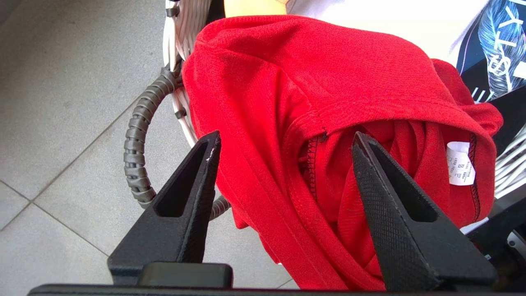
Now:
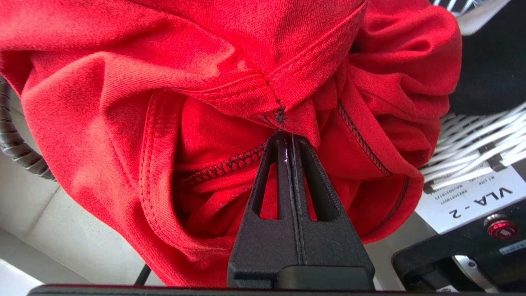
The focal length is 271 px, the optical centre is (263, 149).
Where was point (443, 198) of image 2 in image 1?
hidden
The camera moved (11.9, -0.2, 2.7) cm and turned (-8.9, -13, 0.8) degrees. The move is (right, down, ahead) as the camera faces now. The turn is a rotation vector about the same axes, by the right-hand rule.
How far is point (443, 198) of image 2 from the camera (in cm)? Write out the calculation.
Match in image 1: hidden, so can't triangulate
Depth by eye ~ 30.5 cm
